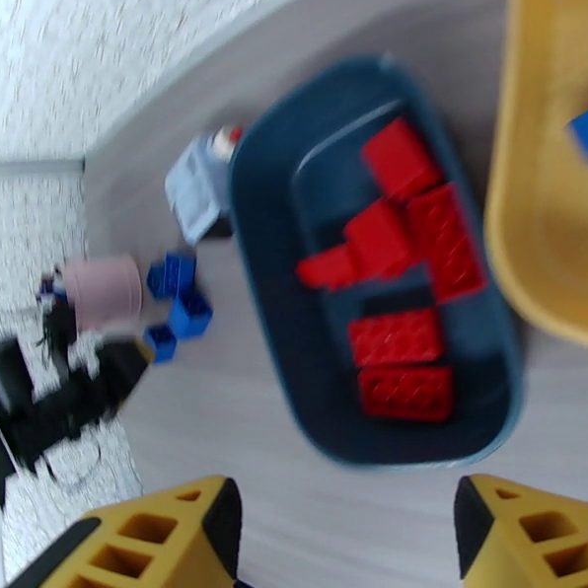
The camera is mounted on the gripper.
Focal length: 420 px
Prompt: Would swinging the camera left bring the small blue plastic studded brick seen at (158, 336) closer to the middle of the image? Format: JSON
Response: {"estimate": "yes"}

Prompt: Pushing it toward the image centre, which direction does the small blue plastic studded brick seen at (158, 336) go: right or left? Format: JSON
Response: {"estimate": "right"}

